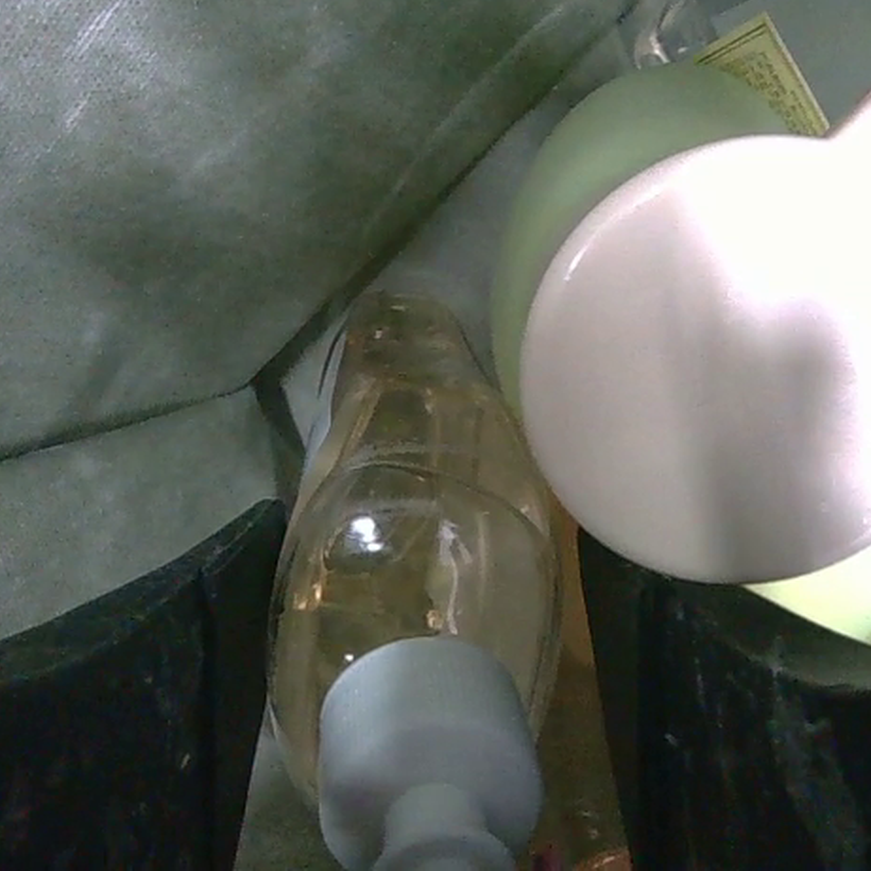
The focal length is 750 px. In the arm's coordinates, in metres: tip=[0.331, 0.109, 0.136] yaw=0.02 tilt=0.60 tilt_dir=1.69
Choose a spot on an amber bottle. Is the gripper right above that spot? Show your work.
Amber bottle: at (410, 437)
Where the gripper would land: (436, 512)
Error right in the image ≈ -0.004 m
Error up in the image ≈ 0.018 m
Image right, in the arm's axes = (cos(yaw), sin(yaw)) = (cos(0.02), sin(0.02)) = (1.000, 0.020)
Image up, in the arm's axes = (-sin(yaw), cos(yaw)) = (-0.020, 1.000)
Move = error right · image right + error up · image up = -0.004 · (1.000, 0.020) + 0.018 · (-0.020, 1.000) = (-0.004, 0.018) m
Goal = tip + move = (0.331, 0.109) + (-0.004, 0.018) = (0.327, 0.127) m
Distance to move = √((-0.004)² + 0.018²) = 0.018 m
Lined up (within 0.02 m)? 0.018 < 0.02, so yes
